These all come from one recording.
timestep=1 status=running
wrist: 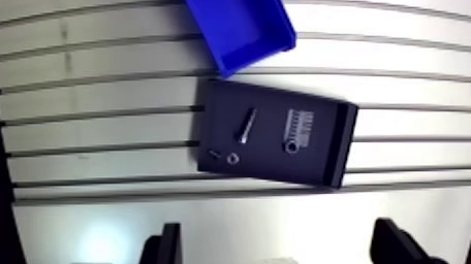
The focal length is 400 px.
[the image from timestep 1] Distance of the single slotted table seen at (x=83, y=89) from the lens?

53 centimeters.

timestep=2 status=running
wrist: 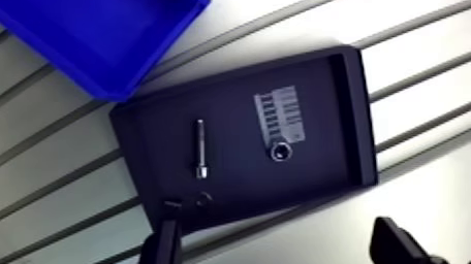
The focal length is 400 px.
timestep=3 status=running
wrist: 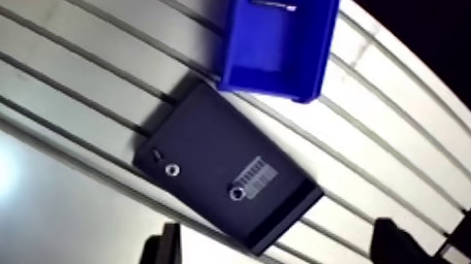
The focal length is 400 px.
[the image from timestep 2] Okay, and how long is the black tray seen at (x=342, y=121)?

21 centimeters.

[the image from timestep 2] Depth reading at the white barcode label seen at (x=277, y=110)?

33 centimeters.

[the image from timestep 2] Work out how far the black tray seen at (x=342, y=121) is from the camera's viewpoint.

33 centimeters.

